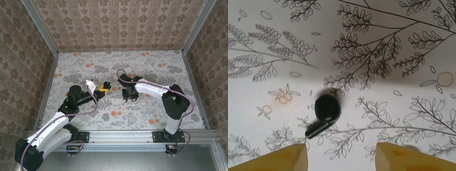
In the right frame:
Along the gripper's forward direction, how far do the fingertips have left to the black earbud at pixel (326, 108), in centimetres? approximately 3.5 centimetres
